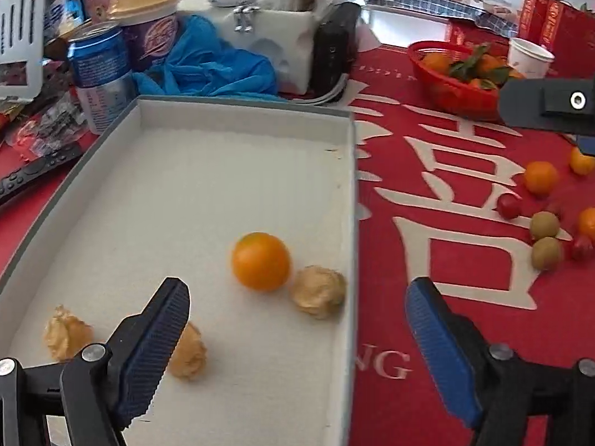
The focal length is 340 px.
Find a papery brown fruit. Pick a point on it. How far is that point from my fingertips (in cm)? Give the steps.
Where the fingertips would meet: at (295, 283), depth: about 13.1 cm
Papery brown fruit: at (318, 292), depth: about 17.3 cm
Forward = object depth - fingertip depth = 17.3 - 13.1 = 4.2 cm
Right of the fingertips: about 1.2 cm
Down from the fingertips: about 1.6 cm
Straight-line distance = sqrt(forward^2 + right^2 + down^2) = sqrt(4.2^2 + 1.2^2 + 1.6^2) = 4.7 cm
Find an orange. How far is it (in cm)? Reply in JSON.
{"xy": [261, 261], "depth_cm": 17.7}
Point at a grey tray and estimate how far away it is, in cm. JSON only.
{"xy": [351, 236], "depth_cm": 18.8}
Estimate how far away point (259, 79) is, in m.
0.323
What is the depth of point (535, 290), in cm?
19.5
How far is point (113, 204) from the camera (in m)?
0.242
